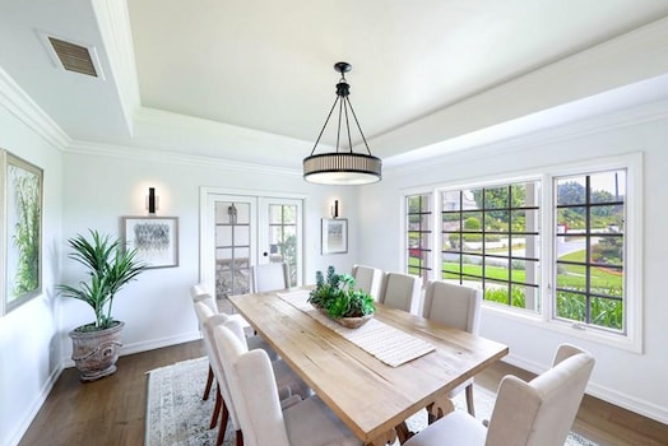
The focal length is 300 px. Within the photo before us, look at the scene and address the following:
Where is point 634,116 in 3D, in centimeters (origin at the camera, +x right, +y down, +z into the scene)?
(237, -84, 217)

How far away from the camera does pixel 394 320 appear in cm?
223

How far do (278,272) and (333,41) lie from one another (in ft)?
8.82

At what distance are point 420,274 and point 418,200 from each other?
109 centimetres

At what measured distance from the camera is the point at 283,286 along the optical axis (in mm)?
3878

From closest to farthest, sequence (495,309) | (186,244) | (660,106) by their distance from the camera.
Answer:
1. (660,106)
2. (495,309)
3. (186,244)

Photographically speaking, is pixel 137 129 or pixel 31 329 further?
pixel 137 129

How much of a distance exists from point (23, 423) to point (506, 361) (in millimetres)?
4093

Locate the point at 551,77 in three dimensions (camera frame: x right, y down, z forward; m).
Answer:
(1.66, -1.11, 2.16)

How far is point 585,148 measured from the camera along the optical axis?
98.2 inches

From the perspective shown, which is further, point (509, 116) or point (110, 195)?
point (110, 195)

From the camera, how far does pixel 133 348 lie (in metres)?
3.74

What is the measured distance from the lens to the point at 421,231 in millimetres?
4340

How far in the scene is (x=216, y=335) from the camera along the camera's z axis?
137cm

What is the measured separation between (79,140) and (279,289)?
2.58m

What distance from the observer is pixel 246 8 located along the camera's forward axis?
5.83 ft

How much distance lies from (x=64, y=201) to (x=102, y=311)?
1217mm

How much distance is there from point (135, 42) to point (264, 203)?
8.61 feet

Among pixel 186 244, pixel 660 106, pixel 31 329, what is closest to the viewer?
pixel 660 106

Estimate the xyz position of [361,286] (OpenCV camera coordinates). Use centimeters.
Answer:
(33, 69, 334)

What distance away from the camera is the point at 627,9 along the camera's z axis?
158 centimetres

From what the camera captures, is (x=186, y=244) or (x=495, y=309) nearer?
(x=495, y=309)

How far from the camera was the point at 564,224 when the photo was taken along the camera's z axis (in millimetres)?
2710
